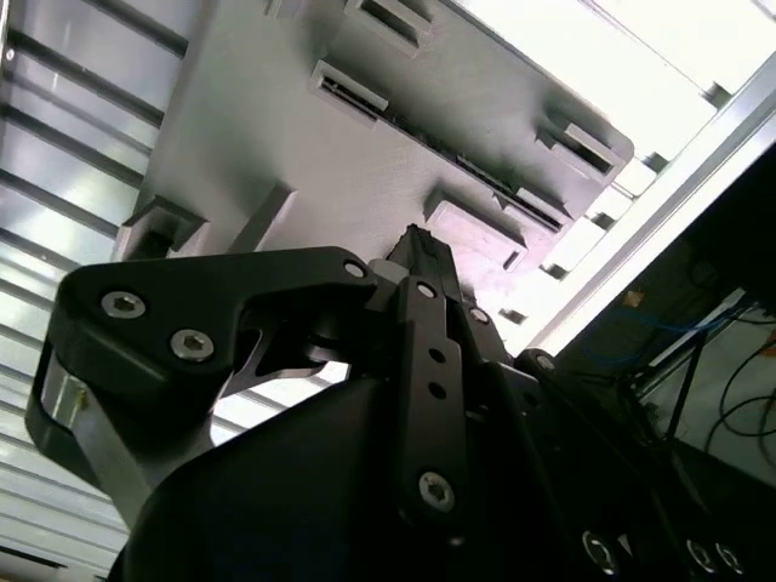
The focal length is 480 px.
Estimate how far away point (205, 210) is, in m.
0.27
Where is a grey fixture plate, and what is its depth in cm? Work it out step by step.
Position in the image: (257, 120)
Endpoints: (171, 105), (620, 167)
Span in the image = √((620 − 171)² + (167 − 105)²) = 453 px
True span ≈ 22.4 cm
Distance from the camera = focal length × true span ÷ span in the image = 480 × 22.4 ÷ 453 = 23.7 cm
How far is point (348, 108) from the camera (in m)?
0.22
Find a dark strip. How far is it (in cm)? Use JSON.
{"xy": [101, 85], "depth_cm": 24.4}
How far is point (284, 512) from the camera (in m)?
0.06
